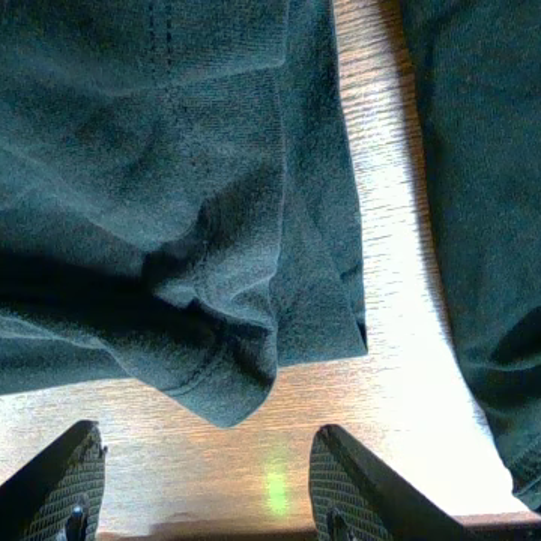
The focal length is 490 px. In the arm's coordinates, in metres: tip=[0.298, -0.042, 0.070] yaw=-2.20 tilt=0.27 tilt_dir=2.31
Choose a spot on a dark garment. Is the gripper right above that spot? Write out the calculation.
Dark garment: at (169, 196)
Going straight down, the gripper lands at: (216, 275)
Gap right in the picture ≈ -0.013 m
Gap up in the picture ≈ 0.023 m
Picture right, in the arm's axes = (cos(yaw), sin(yaw)) = (cos(-2.20), sin(-2.20)) = (-0.589, -0.808)
Picture up, in the arm's axes = (-sin(yaw), cos(yaw)) = (0.808, -0.589)
Move = gap right × picture right + gap up × picture up = -0.013 × (-0.589, -0.808) + 0.023 × (0.808, -0.589) = (0.026, -0.003) m
New position = tip + move = (0.298, -0.042) + (0.026, -0.003) = (0.324, -0.045) m
Length of the move = √(0.026² + (-0.003)²) = 0.026 m
Lined up (within 0.02 m)? 0.026 ≥ 0.02, so no
